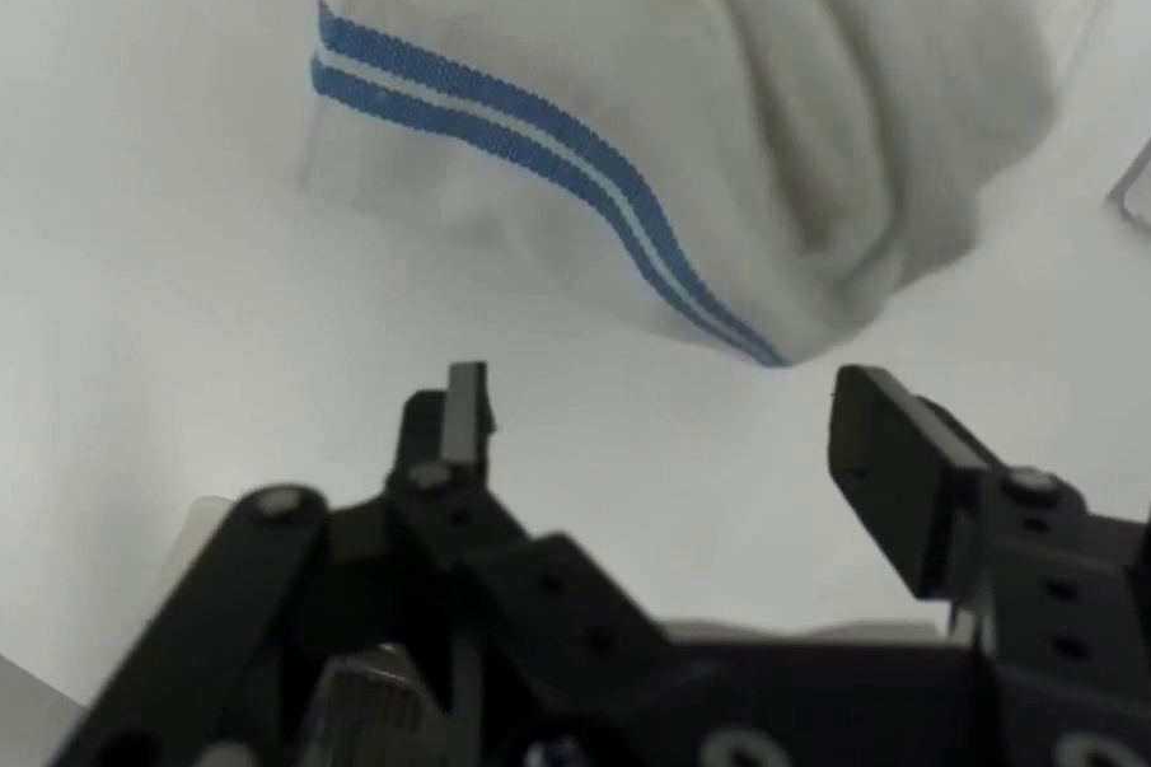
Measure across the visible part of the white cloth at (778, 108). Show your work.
True span ≈ 19.8 cm
Opposite edges: (317, 108), (1051, 108)
Span in pixels = 1051 - 317 = 734 px
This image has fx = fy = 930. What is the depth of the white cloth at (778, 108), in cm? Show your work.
Distance from the camera = focal length × true span / span in pixels = 930 × 19.8 / 734 = 25.1 cm
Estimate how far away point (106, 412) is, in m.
0.399
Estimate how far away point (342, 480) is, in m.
0.396
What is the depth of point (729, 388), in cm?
32.0
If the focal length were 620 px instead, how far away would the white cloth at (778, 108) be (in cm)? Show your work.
Distance from the camera = focal length × true span / span in pixels = 620 × 19.8 / 734 = 16.7 cm
